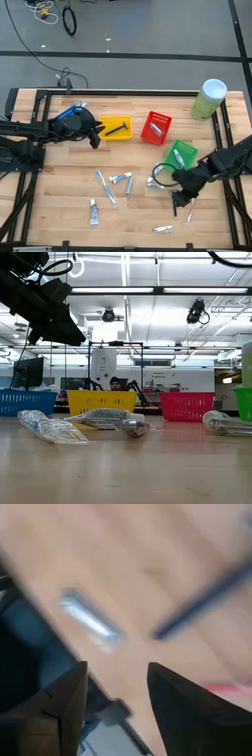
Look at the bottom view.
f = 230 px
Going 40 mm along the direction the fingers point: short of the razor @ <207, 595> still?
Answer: yes
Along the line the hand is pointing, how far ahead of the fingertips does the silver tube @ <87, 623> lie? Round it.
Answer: Approx. 14 cm.
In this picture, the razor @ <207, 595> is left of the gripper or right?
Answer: Right!
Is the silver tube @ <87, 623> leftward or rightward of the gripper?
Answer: Confirmed: left.
